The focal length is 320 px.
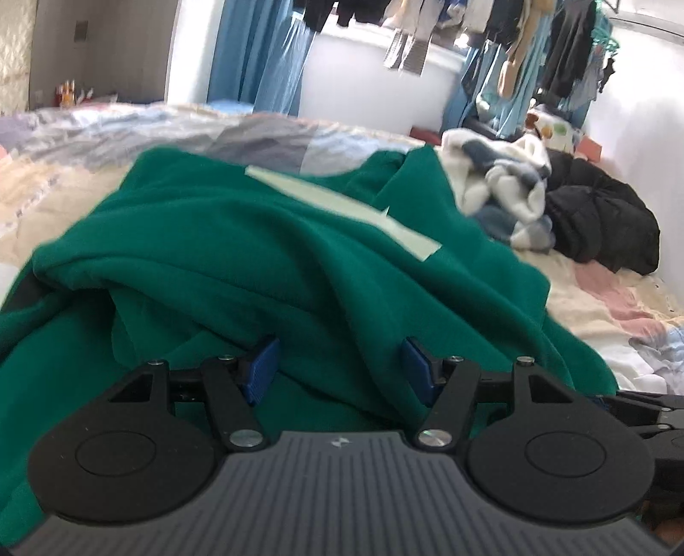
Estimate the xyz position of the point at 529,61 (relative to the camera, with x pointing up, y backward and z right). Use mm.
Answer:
(931, -1026, 841)

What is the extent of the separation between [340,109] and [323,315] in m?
2.108

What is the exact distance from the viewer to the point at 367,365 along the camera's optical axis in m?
0.125

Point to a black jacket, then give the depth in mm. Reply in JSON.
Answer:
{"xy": [599, 223], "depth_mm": 425}

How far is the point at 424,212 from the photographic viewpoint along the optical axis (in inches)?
9.41

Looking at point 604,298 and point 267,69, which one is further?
point 267,69

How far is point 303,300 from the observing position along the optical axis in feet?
0.441

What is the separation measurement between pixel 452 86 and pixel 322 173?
2.064m

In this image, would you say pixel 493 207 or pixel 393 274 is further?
pixel 493 207

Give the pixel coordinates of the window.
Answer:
(461,40)

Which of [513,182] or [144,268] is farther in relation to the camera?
[513,182]

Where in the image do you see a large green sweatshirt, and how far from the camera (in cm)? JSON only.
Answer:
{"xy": [278, 256], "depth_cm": 13.6}

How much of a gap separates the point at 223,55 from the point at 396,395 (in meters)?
2.070

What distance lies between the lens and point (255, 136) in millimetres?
521

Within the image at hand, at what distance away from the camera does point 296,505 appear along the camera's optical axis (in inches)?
1.65

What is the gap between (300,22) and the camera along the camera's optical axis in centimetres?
102.3

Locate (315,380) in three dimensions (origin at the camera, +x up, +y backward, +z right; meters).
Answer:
(-0.048, -0.133, -0.012)

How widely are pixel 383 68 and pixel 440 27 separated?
0.728 metres

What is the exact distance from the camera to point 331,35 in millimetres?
1611

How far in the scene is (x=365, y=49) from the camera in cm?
169.9
